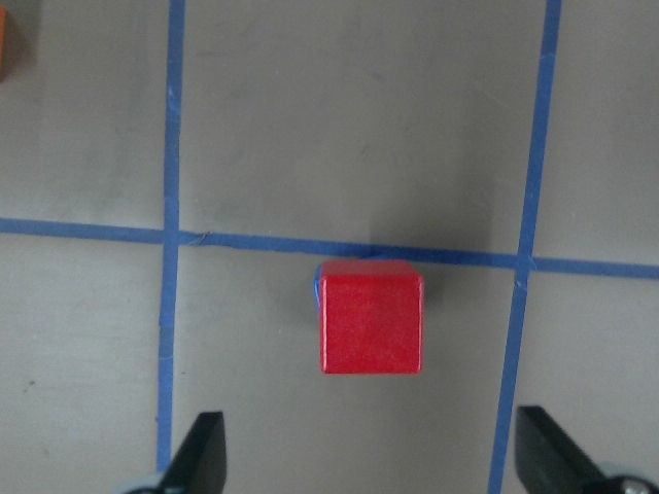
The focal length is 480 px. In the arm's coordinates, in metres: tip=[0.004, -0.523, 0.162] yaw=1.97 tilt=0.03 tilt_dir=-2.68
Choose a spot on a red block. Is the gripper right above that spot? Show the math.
Red block: pixel (372, 298)
Spot straight below the gripper: (357, 359)
Offset right in the image ≈ 0.007 m
Offset up in the image ≈ 0.030 m
Image right, in the arm's axes = (cos(yaw), sin(yaw)) = (cos(1.97), sin(1.97)) = (-0.389, 0.921)
Image up, in the arm's axes = (-sin(yaw), cos(yaw)) = (-0.921, -0.389)
Move = offset right × image right + offset up × image up = 0.007 × (-0.389, 0.921) + 0.030 × (-0.921, -0.389) = (-0.030, -0.005) m
New position = tip + move = (0.004, -0.523) + (-0.030, -0.005) = (-0.026, -0.528) m
Length of the move = √((-0.030)² + (-0.005)²) = 0.030 m
Lined up (within 0.02 m)? 0.030 ≥ 0.02, so no
